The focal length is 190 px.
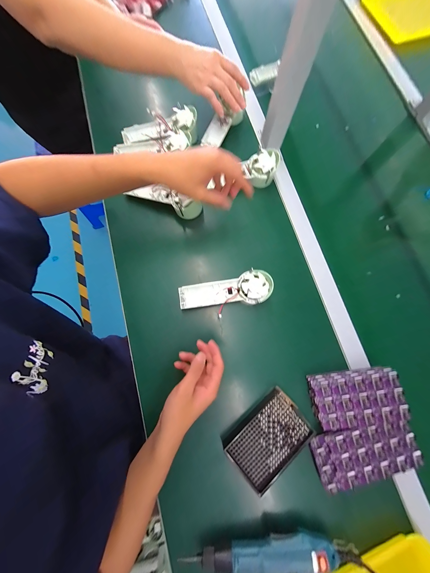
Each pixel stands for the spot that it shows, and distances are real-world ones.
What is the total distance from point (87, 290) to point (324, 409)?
121.8 centimetres

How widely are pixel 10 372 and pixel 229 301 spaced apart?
30.2 centimetres

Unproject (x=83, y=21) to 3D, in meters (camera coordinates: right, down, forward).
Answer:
(-0.215, -0.432, 0.313)

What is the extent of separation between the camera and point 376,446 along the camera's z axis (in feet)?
1.025

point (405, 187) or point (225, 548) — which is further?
point (405, 187)

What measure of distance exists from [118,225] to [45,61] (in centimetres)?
73.0

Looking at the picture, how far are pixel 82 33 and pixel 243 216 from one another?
430 mm

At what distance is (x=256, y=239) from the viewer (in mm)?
526

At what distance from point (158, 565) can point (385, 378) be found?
99.3cm

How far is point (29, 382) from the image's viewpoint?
23.0cm

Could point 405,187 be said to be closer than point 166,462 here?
No

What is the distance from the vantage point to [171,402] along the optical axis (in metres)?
0.282

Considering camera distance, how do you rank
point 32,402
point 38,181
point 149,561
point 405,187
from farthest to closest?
point 405,187 > point 149,561 > point 38,181 > point 32,402

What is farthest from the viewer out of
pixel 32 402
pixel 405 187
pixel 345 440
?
pixel 405 187

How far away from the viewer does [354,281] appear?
1.175 meters

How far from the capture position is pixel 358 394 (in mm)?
329

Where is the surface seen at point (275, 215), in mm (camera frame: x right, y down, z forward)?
(155, -183, 491)

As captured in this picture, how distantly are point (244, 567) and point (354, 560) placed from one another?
165mm

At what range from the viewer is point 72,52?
376 millimetres

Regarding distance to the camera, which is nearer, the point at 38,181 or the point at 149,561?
the point at 38,181

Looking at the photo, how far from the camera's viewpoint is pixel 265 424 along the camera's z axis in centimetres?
33.5

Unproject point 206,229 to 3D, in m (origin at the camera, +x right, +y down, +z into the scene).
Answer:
(-0.023, -0.154, 0.511)

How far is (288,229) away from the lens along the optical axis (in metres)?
0.497
